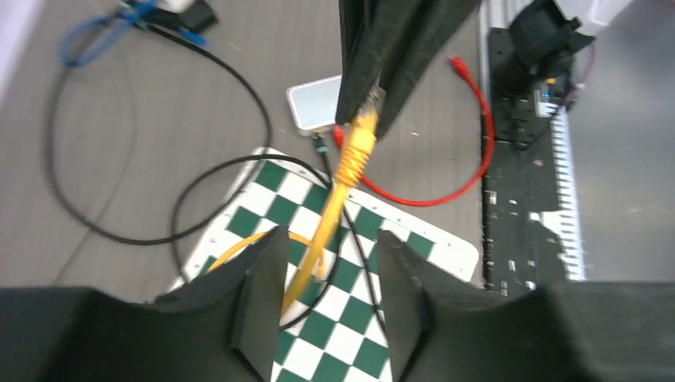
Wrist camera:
does the spot at pixel (555, 95) exceed 1000 mm in distance from the camera
(Y/N)
Answer:
N.
does the spot at pixel (30, 93) exceed 200 mm in distance from the camera
(Y/N)
Answer:
Y.
does the spot at pixel (643, 105) exceed 1100 mm in distance from the camera
(Y/N)
Answer:
N.
does the spot at pixel (48, 211) exceed 720 mm in distance from the camera
(Y/N)
Answer:
N.
does the spot at pixel (436, 233) exceed 300 mm in distance from the camera
(Y/N)
Answer:
Y.
does the spot at pixel (417, 278) exceed 42 mm in distance from the camera
(Y/N)
Answer:
Y.
So how far is the spot at pixel (436, 233) from the spot at pixel (48, 211)? Measure in millimeters.
Answer:
519 mm.
